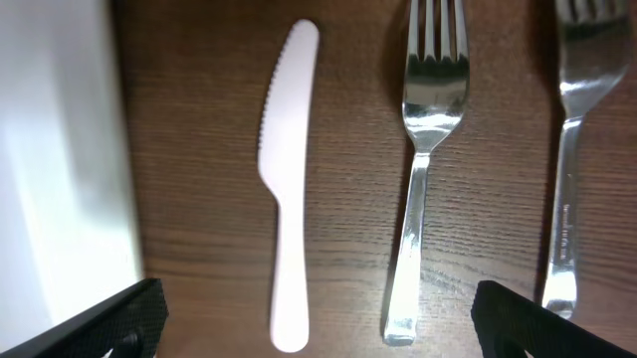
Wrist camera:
**Question:** Would moving the gripper leftward in the image take it from the white plastic knife at (286,110) toward the fork at (436,75)?
**Answer:** No

**Question:** Moving the fork at (436,75) away from the photo's centre by pulling: which side is the puller on, right or left?
**Answer:** Right

